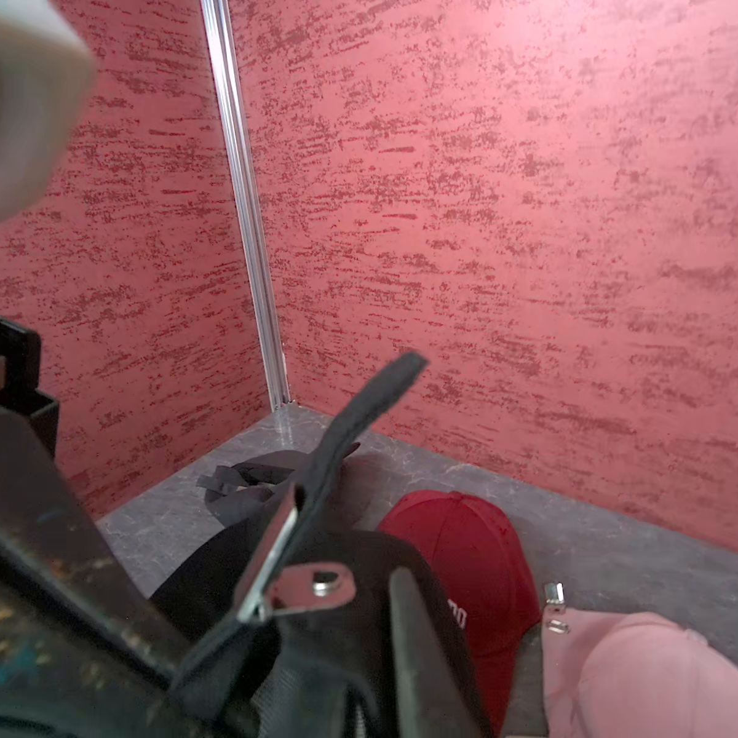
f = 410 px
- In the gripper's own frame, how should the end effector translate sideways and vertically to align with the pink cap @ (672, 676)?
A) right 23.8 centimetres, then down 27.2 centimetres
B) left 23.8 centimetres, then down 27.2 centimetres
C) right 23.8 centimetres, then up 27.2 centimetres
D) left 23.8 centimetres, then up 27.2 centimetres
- A) right 23.8 centimetres, then down 27.2 centimetres
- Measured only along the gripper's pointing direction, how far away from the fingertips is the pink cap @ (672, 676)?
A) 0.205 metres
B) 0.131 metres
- B) 0.131 metres
